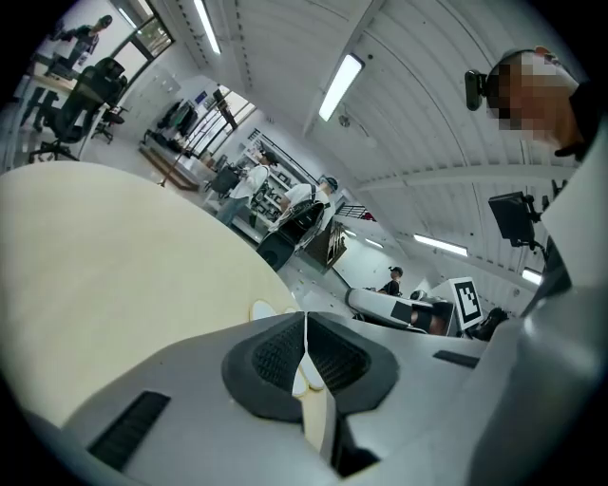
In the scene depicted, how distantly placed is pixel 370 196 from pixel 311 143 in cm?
216.8

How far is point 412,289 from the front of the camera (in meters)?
3.787

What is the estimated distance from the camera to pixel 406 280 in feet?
13.615

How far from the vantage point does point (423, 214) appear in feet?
8.345

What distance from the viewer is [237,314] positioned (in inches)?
12.41

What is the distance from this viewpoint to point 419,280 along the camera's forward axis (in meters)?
3.762

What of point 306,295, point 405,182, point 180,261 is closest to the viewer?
point 180,261

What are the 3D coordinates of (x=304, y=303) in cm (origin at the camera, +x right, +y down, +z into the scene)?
(-1.2, 114.0, 246.5)

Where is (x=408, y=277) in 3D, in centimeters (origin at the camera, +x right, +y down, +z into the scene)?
(346.7, 125.2, 411.1)

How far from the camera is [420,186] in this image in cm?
205.9

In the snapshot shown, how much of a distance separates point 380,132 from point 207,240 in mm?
2629

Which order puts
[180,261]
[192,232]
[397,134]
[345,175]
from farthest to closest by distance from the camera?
1. [345,175]
2. [397,134]
3. [192,232]
4. [180,261]

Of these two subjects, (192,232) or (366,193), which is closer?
(192,232)

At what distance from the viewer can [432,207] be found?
7.125 feet

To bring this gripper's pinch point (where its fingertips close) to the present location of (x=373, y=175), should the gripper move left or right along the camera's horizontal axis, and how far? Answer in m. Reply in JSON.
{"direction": "right", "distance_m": 1.538}

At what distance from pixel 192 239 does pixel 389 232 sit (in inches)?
190.17

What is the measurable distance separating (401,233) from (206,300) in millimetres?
4988

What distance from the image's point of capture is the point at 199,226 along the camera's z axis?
1.717 feet

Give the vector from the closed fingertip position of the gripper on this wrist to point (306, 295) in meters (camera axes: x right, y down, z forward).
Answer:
(0.017, 1.084, 2.716)

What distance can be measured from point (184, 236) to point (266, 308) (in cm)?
36.0

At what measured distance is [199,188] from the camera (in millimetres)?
3027

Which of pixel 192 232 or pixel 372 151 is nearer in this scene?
pixel 192 232

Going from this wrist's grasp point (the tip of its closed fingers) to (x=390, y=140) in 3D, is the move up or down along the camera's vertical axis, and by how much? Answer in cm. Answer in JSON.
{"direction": "up", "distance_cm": 160.7}

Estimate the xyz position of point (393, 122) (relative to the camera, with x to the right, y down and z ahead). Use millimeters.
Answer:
(1220, -1622, 1456)

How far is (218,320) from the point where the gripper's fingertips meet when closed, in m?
0.276

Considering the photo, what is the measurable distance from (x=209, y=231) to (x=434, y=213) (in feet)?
11.314

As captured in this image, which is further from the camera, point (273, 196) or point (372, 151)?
point (273, 196)
